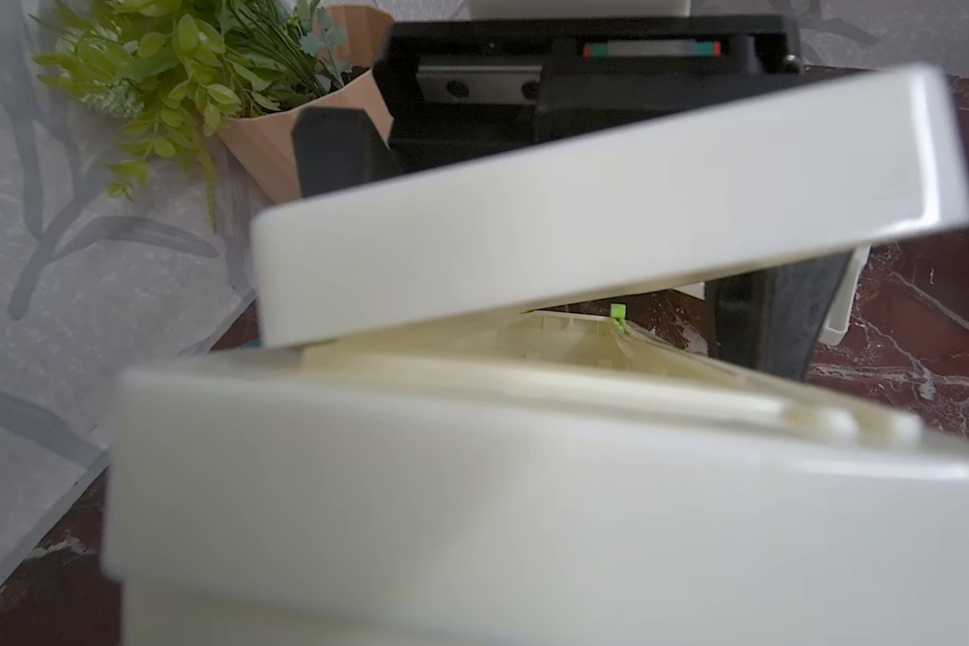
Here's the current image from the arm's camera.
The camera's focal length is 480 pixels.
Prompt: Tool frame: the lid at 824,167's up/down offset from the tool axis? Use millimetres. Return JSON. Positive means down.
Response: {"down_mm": -76}

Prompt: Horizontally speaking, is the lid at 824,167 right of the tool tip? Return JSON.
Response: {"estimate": true}

